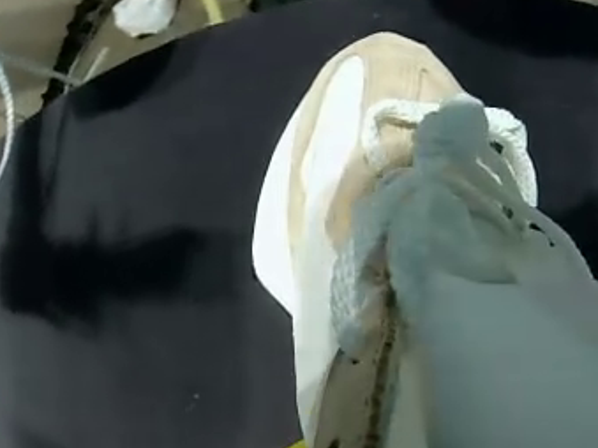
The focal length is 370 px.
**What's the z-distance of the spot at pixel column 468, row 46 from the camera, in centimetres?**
24.8 centimetres

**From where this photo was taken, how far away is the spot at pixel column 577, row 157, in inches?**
8.2 inches

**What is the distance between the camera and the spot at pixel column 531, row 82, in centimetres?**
22.6 centimetres

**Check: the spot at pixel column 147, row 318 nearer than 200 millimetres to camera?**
no

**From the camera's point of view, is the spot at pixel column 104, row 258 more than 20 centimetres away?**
yes

